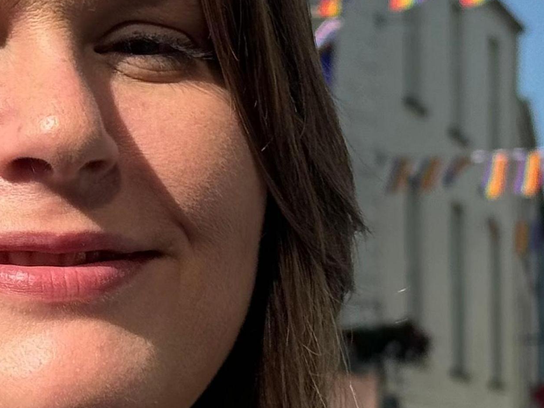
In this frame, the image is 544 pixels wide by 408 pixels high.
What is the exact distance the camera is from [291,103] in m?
1.48

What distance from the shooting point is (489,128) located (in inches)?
957

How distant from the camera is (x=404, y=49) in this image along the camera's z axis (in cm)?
2040

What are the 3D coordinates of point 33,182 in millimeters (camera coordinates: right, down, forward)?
(-161, -15, 1234)

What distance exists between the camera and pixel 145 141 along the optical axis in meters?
1.29

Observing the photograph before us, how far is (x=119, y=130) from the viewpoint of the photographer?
1275mm

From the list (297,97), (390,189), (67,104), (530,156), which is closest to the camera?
(67,104)

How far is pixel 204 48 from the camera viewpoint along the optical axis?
4.55ft

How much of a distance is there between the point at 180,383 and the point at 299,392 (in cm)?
33

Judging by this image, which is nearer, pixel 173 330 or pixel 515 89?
pixel 173 330

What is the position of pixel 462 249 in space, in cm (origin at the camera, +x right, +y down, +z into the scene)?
(242, 57, 2333)

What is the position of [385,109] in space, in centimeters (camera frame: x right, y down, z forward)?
(121, -100, 1945)

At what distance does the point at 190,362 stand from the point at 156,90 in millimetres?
196

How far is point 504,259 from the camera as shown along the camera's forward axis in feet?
84.2

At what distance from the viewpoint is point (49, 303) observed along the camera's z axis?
1215mm

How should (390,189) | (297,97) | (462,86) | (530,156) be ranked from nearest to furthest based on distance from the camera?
1. (297,97)
2. (530,156)
3. (390,189)
4. (462,86)

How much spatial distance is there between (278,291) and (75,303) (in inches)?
14.1

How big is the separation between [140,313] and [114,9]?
22cm

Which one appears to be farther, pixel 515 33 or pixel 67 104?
pixel 515 33

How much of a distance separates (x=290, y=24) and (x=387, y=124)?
1804 centimetres

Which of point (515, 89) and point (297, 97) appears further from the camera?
point (515, 89)

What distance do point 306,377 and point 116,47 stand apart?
40 cm

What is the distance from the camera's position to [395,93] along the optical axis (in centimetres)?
1977
